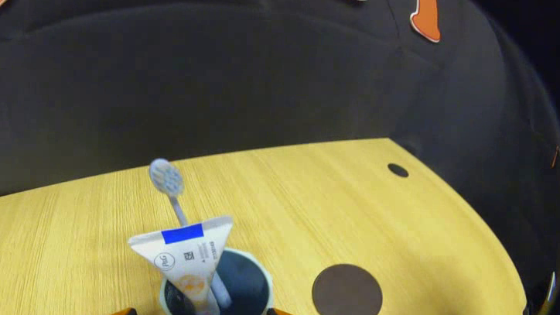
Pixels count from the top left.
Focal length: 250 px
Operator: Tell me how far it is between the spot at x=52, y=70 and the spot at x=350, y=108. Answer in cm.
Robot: About 56.6cm.
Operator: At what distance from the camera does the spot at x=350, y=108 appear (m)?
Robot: The camera is 0.545m from the spot at x=350, y=108.
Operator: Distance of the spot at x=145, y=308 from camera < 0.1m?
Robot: No
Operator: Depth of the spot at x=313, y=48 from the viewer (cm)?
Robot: That's 41.0cm.
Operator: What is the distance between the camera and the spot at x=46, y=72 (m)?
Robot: I'd say 0.223m.
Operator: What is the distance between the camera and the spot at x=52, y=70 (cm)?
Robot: Estimated at 22.8cm.
